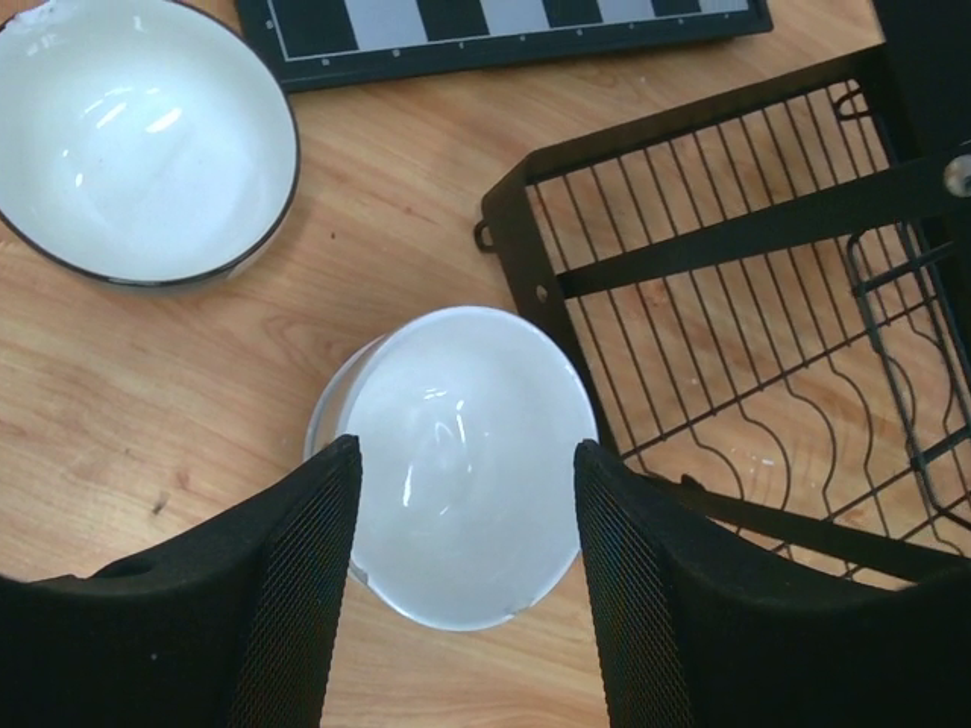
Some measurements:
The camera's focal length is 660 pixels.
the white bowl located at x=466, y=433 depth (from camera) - 30 centimeters
